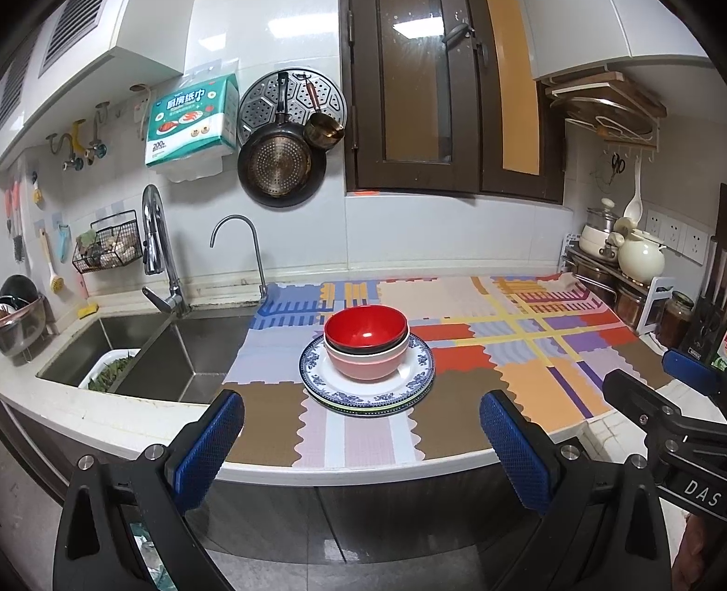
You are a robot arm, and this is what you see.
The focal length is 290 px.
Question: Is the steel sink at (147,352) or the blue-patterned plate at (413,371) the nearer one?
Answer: the blue-patterned plate

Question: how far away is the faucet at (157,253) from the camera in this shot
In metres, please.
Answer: approximately 0.46m

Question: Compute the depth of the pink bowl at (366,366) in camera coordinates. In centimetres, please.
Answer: approximately 38cm

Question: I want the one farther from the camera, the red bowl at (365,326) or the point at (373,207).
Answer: the point at (373,207)

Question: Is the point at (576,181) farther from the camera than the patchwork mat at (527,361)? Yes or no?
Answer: yes

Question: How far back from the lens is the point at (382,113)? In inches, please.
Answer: approximately 26in

